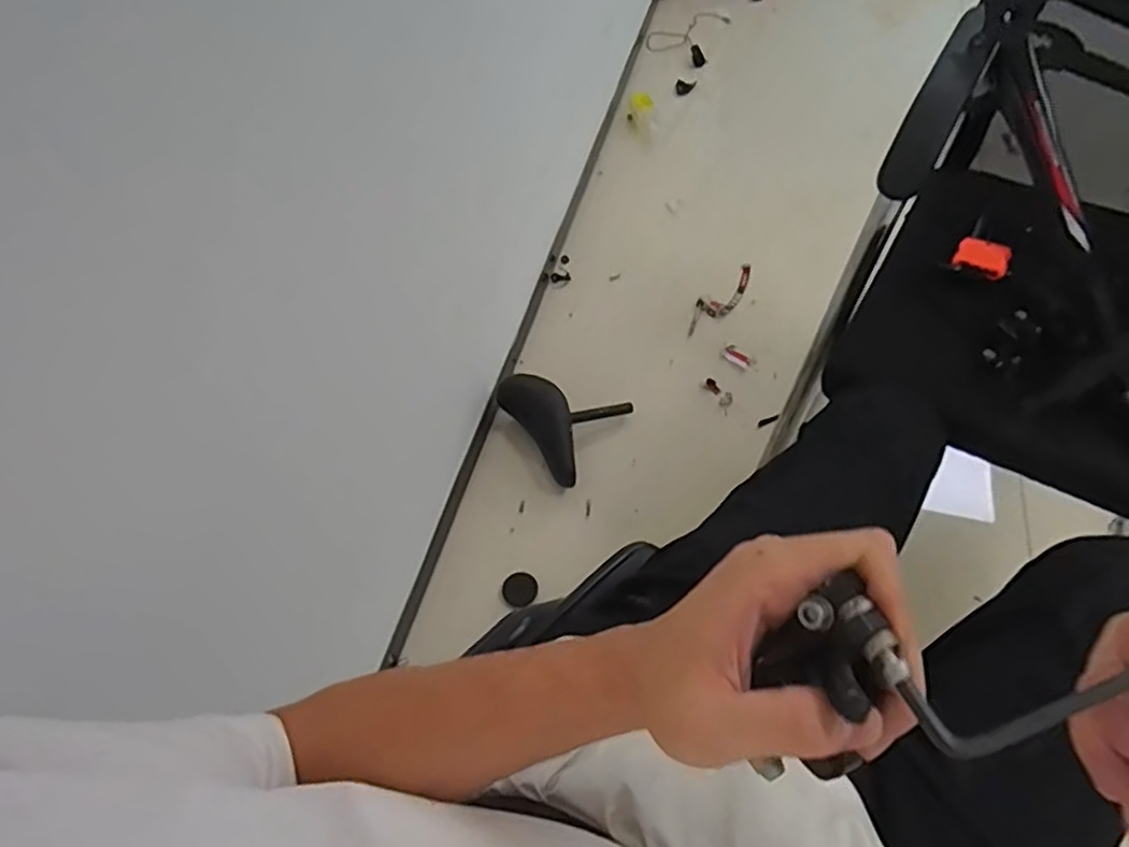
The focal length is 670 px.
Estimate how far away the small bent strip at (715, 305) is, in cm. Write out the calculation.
Edges: (749, 264), (688, 336)
True span ≈ 19.6 cm
Span in the image = √((749 − 688)² + (336 − 264)²) = 94 px
Depth = focal length × true span ÷ span in the image = 670 × 19.6 ÷ 94 = 139.7 cm
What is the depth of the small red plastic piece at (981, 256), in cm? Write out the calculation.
Edges: (955, 251), (1009, 266)
True span ≈ 6.5 cm
Span in the image = √((1009 − 955)² + (266 − 251)²) = 56 px
Depth = focal length × true span ÷ span in the image = 670 × 6.5 ÷ 56 = 77.8 cm
